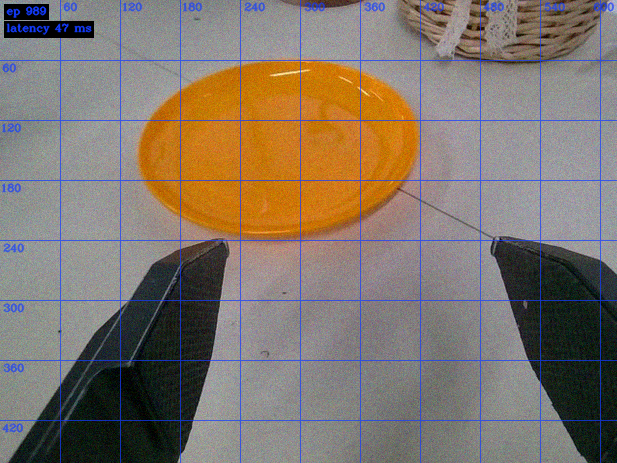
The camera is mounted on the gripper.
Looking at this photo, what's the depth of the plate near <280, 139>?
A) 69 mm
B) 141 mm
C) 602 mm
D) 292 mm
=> D)
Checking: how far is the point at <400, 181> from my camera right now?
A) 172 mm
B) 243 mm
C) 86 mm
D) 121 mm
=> B)
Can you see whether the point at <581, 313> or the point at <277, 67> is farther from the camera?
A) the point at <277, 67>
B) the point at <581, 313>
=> A)
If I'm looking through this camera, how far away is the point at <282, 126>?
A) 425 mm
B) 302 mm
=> B)
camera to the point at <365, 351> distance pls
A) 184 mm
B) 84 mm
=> A)
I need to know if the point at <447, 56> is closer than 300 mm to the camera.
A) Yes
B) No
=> B)
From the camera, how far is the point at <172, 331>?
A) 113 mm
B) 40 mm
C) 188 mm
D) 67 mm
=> D)
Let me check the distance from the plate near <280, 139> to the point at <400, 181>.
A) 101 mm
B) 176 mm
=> A)
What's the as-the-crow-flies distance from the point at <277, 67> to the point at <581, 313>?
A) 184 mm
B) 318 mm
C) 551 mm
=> B)
